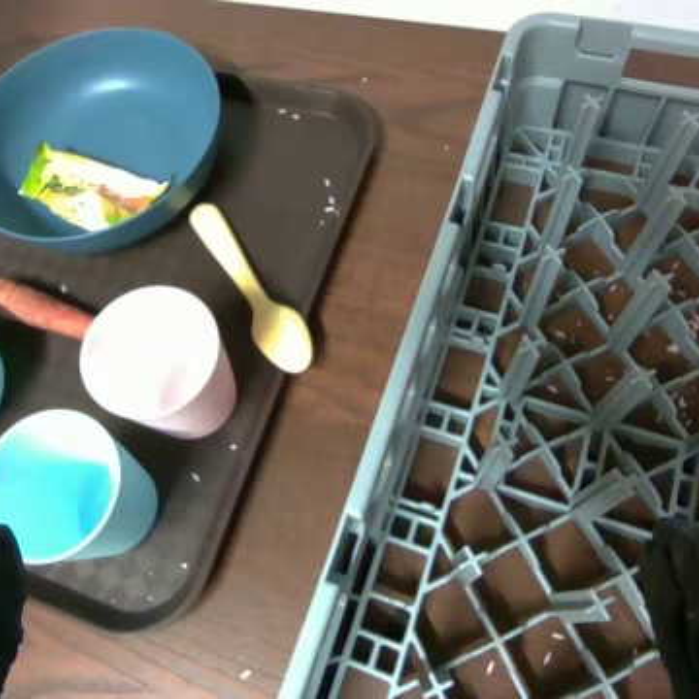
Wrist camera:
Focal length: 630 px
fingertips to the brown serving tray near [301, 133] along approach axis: 447 millimetres
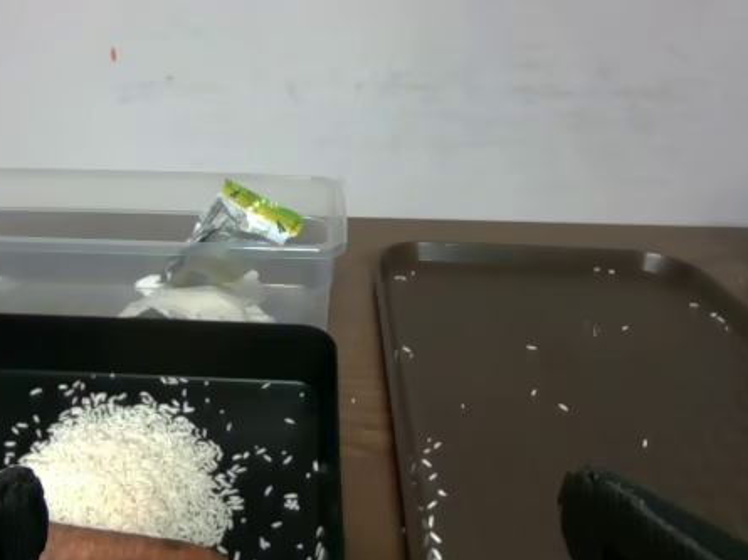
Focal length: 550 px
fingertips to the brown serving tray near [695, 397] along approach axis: 226 millimetres
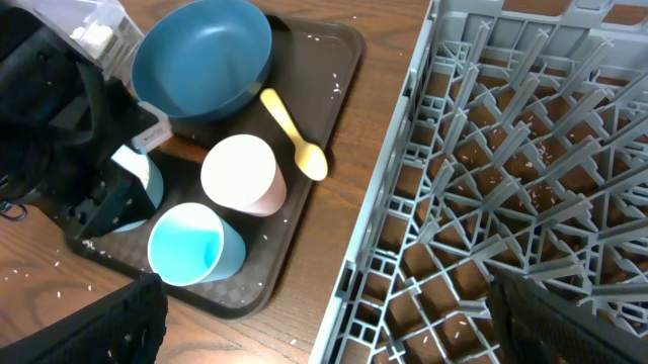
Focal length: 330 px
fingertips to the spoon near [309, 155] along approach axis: 293 millimetres
